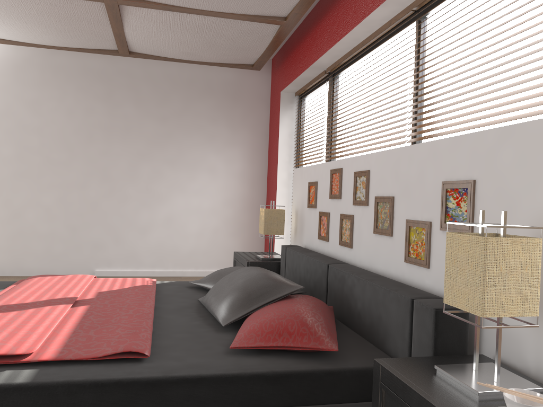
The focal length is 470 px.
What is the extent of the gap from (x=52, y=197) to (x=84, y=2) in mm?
2281

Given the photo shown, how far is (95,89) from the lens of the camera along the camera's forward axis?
5.16 metres

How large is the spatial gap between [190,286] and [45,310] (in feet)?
3.63

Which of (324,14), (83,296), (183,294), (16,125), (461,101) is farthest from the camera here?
(16,125)

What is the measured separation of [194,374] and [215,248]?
3.90 meters

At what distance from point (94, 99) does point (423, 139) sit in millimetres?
3864

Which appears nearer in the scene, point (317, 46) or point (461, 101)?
point (461, 101)

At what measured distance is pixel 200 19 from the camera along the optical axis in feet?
12.5

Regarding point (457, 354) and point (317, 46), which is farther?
point (317, 46)

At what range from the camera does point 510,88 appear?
2048 millimetres

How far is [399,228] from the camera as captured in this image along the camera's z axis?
227 cm

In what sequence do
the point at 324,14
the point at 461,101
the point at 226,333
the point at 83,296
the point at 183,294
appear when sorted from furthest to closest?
the point at 324,14, the point at 183,294, the point at 83,296, the point at 461,101, the point at 226,333

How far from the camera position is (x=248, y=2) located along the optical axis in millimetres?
3421

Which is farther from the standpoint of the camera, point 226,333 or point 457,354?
point 226,333

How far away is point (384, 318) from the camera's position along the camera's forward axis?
1.99m

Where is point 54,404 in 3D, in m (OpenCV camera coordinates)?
(-0.69, 0.64, 1.49)

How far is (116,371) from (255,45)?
347cm

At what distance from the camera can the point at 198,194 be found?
543 cm

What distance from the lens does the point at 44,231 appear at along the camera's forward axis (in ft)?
16.6

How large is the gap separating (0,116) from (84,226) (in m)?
1.42

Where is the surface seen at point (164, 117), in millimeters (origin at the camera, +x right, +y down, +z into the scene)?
(-1212, -977, 5332)

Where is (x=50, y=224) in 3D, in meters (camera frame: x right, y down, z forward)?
(-2.38, 0.23, 5.08)

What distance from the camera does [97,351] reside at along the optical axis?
1.71 metres
